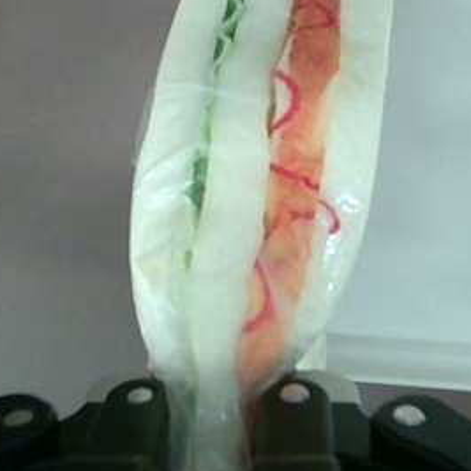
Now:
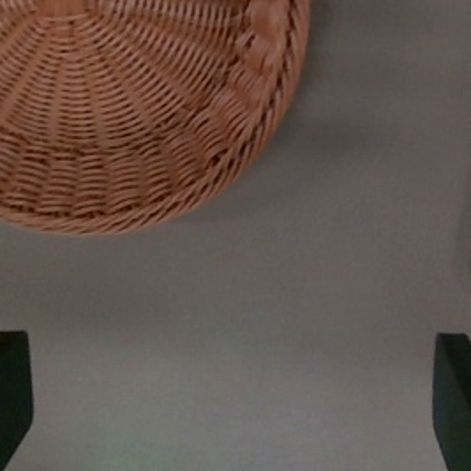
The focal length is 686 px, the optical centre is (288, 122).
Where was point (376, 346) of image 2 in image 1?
hidden
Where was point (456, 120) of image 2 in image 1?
hidden
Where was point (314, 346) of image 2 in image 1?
hidden
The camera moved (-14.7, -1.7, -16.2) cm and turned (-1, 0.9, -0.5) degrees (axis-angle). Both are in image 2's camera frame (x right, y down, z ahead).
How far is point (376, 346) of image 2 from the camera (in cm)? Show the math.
Match in image 1: hidden, so can't triangulate
Estimated depth ≈ 52.1 cm
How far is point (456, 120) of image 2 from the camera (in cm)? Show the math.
Match in image 1: hidden, so can't triangulate
Estimated depth ≈ 44.9 cm
